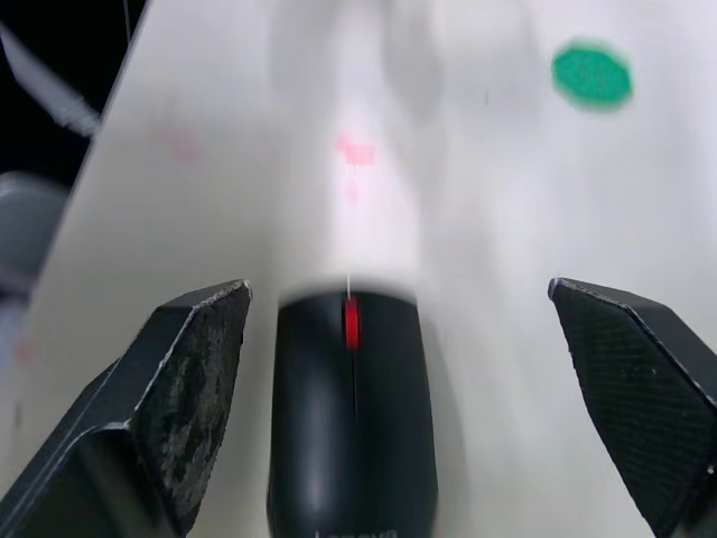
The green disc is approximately 4.7 cm in width.
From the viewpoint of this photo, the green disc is 24.8 cm away.
